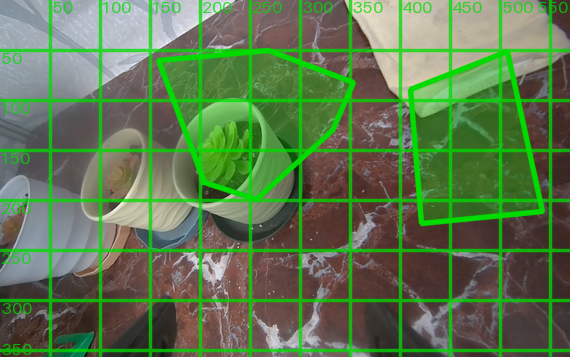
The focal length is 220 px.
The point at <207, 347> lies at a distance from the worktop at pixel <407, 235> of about 0.24 m.
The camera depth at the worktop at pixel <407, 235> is 0.22 m.
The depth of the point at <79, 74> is 0.52 m.
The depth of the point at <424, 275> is 0.20 m.
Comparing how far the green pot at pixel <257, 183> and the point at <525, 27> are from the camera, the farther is the point at <525, 27>.
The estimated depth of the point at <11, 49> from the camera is 0.45 m.
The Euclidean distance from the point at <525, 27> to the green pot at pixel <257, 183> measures 0.29 m.
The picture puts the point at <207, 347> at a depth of 0.25 m.
